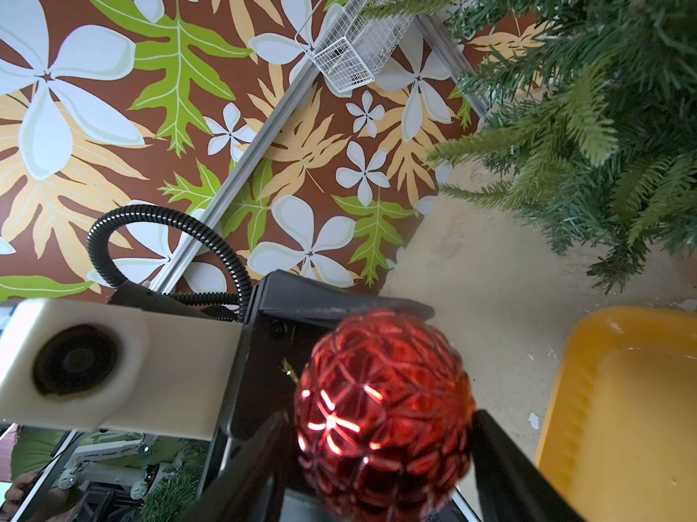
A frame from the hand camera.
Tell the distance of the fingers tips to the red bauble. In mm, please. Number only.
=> 28
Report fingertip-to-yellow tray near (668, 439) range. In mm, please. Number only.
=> 329
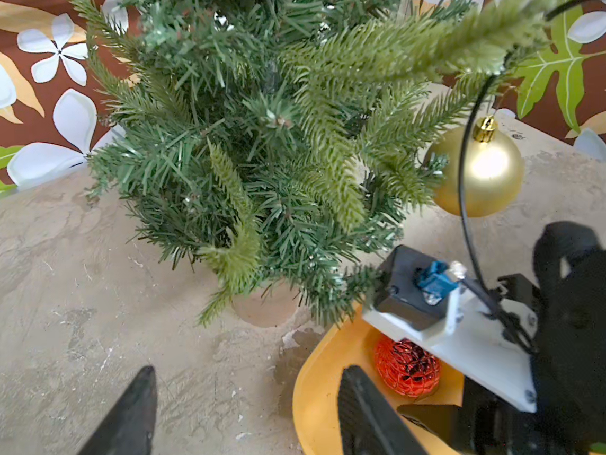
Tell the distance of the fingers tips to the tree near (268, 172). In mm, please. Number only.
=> 119
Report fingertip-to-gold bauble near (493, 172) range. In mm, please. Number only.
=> 199
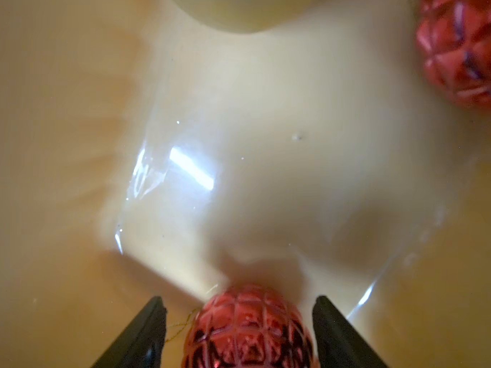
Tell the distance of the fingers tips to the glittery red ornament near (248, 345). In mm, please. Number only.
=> 11
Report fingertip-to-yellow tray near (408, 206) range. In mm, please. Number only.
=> 82
